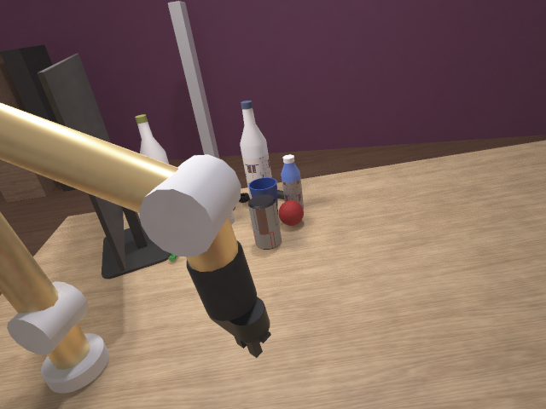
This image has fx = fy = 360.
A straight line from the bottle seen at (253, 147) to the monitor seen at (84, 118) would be 42.3 centimeters long.
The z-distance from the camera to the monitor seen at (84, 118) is 75.4 centimeters.
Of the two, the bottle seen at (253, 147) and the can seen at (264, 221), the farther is the bottle.
